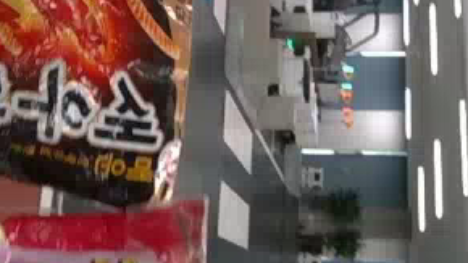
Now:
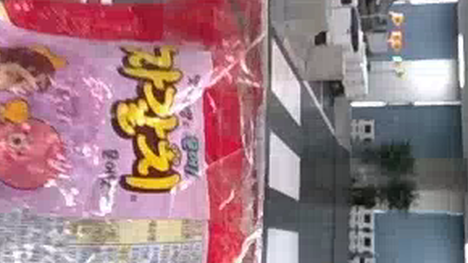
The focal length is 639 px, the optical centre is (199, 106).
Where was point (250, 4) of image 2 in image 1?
[193, 222]
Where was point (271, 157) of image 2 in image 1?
[222, 208]
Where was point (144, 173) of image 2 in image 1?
out of view
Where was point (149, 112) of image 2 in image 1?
out of view
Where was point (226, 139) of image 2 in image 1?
out of view
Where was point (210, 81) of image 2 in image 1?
out of view
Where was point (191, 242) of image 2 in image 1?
out of view
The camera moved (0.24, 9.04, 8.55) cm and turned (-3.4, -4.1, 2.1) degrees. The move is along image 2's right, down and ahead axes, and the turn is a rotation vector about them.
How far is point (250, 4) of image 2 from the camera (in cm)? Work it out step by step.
Match in image 1: (193, 222)
Lens distortion: small
Without the rotation = (193, 222) rotated by (3.4, 4.1, -2.1) degrees = (242, 183)
Parallax in y = 183 - 4 = 179 px
Pixels from centre = 183 - 106 = 77 px
Depth = (focal length * move down - pixels from centre * move ahead) / parallax = (639 * 9.04 - 77 * 8.55) / 179 = (5776.56 - 658.35) / 179 = 5118.21 / 179 = 28.6 cm
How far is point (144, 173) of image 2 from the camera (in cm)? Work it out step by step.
Match in image 1: out of view, so can't triangulate
Estimated depth ~ 24.7 cm
